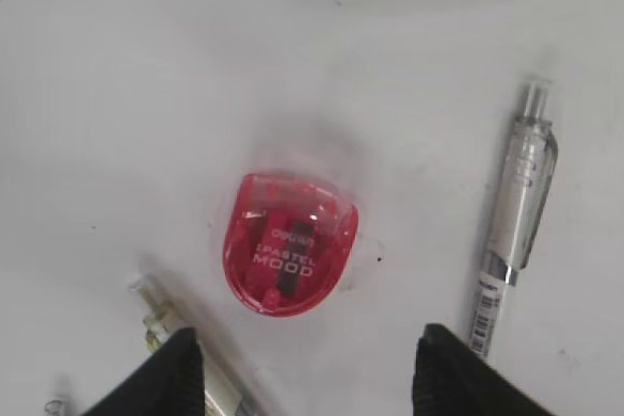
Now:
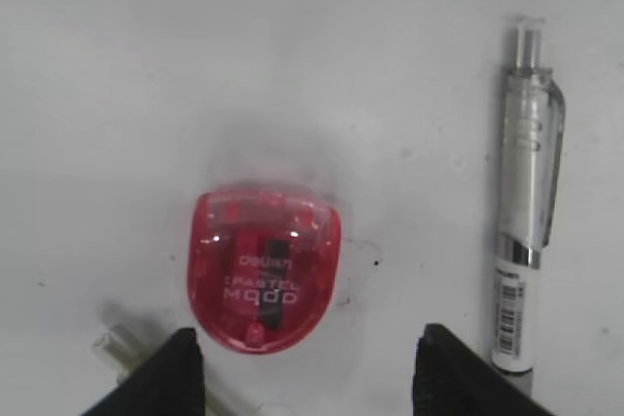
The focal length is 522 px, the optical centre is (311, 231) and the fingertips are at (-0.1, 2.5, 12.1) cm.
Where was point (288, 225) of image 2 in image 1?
[314, 211]
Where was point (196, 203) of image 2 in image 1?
[242, 179]
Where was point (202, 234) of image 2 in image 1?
[244, 205]
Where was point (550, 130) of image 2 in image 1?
[542, 172]
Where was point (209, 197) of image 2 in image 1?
[254, 177]
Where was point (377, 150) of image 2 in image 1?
[396, 163]
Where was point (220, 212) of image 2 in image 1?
[261, 190]
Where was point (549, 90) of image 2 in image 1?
[547, 138]
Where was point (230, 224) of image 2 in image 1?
[268, 201]
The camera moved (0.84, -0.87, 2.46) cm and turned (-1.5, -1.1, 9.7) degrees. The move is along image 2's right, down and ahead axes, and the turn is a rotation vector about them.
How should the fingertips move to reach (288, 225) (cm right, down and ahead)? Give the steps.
Match in image 1: (314, 211)
Lens distortion: small
Without the rotation = (314, 211) rotated by (1.5, 1.1, -9.7) degrees = (319, 196)
Disparity in x = 319 - 288 = 31 px
Pixels from centre = 319 - 311 = 8 px
Depth = (focal length · move right - pixels from centre · move ahead) / disparity = (522 · 0.84 - 8 · 2.46) / 31 = (438.48 - 19.68) / 31 = 418.8 / 31 = 13.5 cm
Right of the camera = (x - centre x) · depth / focal length = (288 - 311) · 13.5 / 522 = -0.6 cm
Down from the camera = (y - centre y) · depth / focal length = (225 - 231) · 13.5 / 522 = -0.2 cm
From the fingertips = (right, down, depth) - fingertips = (-0.6, -0.2, 13.5) - (-0.1, 2.5, 12.1) = (-0.5, -2.7, 1.4) cm
Is that point where the fingertips would close? no
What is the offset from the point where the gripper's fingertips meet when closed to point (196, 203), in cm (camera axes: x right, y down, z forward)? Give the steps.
Match in image 1: (242, 179)
Lens distortion: small
Without the rotation = (242, 179) rotated by (1.5, 1.1, -9.7) degrees = (243, 177)
Disparity in x = 243 - 196 = 47 px
Pixels from centre = 243 - 311 = -68 px
Depth = (focal length · move right - pixels from centre · move ahead) / disparity = (522 · 0.84 - (-68) · 2.46) / 47 = (438.48 - (-167.28)) / 47 = 605.76 / 47 = 12.9 cm
Right of the camera = (x - centre x) · depth / focal length = (196 - 311) · 12.9 / 522 = -2.8 cm
Down from the camera = (y - centre y) · depth / focal length = (203 - 231) · 12.9 / 522 = -0.7 cm
From the fingertips = (right, down, depth) - fingertips = (-2.8, -0.7, 12.9) - (-0.1, 2.5, 12.1) = (-2.7, -3.2, 0.8) cm
Is that point where the fingertips would close? no
